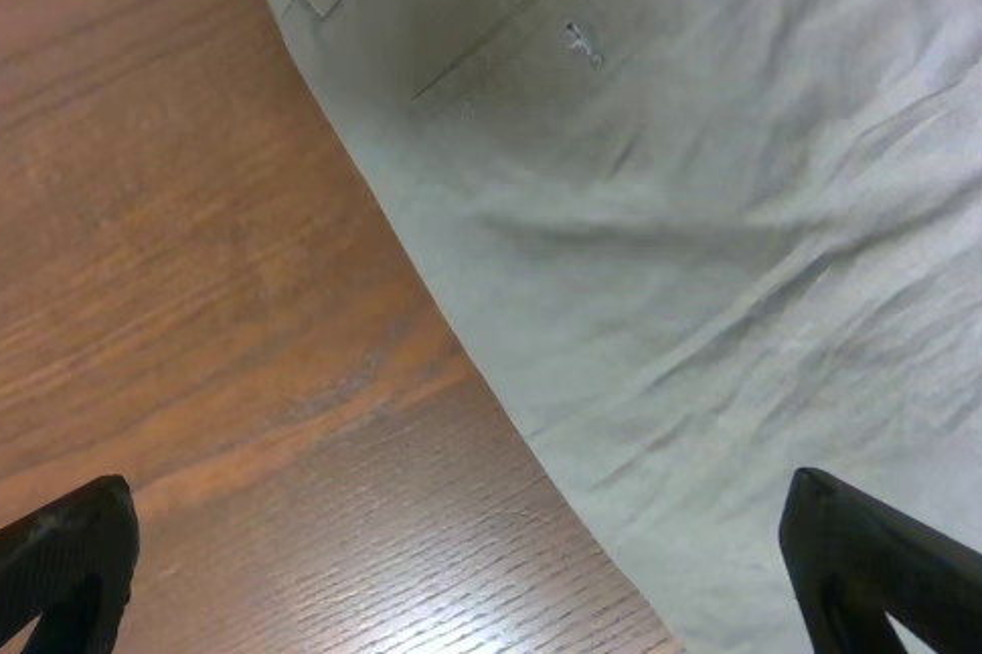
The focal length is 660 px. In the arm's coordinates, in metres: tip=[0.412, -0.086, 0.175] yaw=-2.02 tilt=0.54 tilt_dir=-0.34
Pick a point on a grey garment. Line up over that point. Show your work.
Grey garment: pixel (727, 138)
Going straight down, the gripper lands at: (482, 416)
Offset right in the picture ≈ 0.094 m
Offset up in the picture ≈ 0.109 m
Picture right, in the arm's axes = (cos(yaw), sin(yaw)) = (cos(-2.02), sin(-2.02)) = (-0.434, -0.901)
Picture up, in the arm's axes = (-sin(yaw), cos(yaw)) = (0.901, -0.434)
Move = offset right * picture right + offset up * picture up = 0.094 * (-0.434, -0.901) + 0.109 * (0.901, -0.434) = (0.057, -0.132) m
Goal = tip + move = (0.412, -0.086) + (0.057, -0.132) = (0.469, -0.218) m
Distance to move = sqrt(0.057^2 + (-0.132)^2) = 0.144 m
Lined up before the move (within 0.02 m)? 0.144 >= 0.02, so no
